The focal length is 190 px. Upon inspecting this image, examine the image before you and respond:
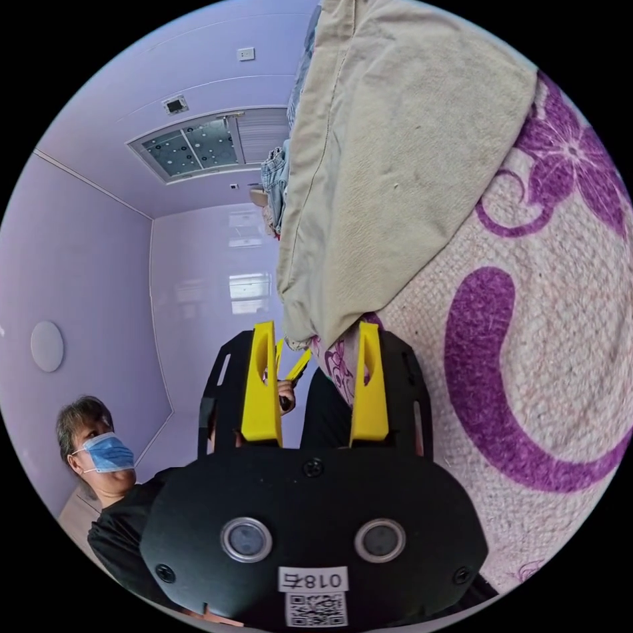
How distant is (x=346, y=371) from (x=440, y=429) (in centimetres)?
15.3

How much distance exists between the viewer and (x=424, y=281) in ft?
0.332

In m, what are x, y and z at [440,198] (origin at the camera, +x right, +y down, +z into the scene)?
(0.065, -0.064, 0.076)

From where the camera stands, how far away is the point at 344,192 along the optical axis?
0.370 ft

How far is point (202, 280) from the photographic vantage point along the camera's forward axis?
232.2 cm

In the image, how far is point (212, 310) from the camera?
7.838 feet

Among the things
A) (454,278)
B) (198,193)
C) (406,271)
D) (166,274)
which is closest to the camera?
(454,278)

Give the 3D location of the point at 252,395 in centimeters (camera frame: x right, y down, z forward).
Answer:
(-2.6, 3.2, 7.1)

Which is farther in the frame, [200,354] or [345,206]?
[200,354]

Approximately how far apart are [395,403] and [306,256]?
0.295m

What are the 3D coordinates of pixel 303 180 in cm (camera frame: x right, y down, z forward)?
(-2.3, -23.4, 27.6)

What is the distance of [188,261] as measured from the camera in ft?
7.369

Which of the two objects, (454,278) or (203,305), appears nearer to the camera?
(454,278)

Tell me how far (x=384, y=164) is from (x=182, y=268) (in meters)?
2.963

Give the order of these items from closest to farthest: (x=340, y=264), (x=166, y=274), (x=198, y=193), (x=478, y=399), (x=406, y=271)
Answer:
(x=478, y=399) → (x=406, y=271) → (x=340, y=264) → (x=198, y=193) → (x=166, y=274)

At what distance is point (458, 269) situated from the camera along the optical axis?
7.8cm

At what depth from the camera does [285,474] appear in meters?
0.041

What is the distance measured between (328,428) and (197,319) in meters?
2.636

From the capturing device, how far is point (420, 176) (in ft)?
0.261

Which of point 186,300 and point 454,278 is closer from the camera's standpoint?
point 454,278

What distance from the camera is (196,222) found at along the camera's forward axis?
219.4 cm

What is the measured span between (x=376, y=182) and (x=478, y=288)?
8.9 cm

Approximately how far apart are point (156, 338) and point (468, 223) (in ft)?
11.050
